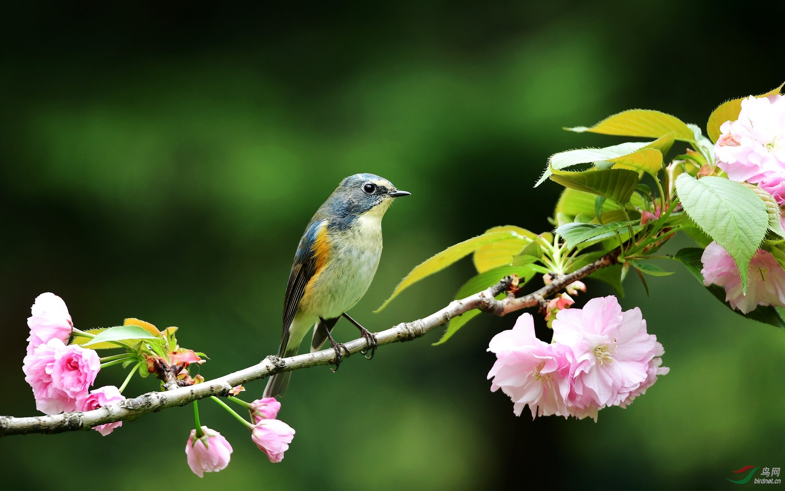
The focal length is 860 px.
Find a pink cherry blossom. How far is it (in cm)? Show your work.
Position in the image: (605, 353)
Opposite edges: (602, 297), (608, 405)
Span in pixels = sqrt((608 - 602)^2 + (405 - 297)^2) = 108 px
Real span ≈ 4.6 cm
Distance from the camera = focal length * real span / span in pixels = 860 * 4.6 / 108 = 36.6 cm
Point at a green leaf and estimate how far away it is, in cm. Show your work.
Position in the image: (450, 258)
Opposite edges: (375, 310), (510, 230)
Span in pixels = sqrt((510 - 375)^2 + (310 - 230)^2) = 157 px
Real span ≈ 7.5 cm
Distance from the camera = focal length * real span / span in pixels = 860 * 7.5 / 157 = 41.1 cm
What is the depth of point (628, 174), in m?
0.372
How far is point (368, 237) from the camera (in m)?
0.554
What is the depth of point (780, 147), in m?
0.360
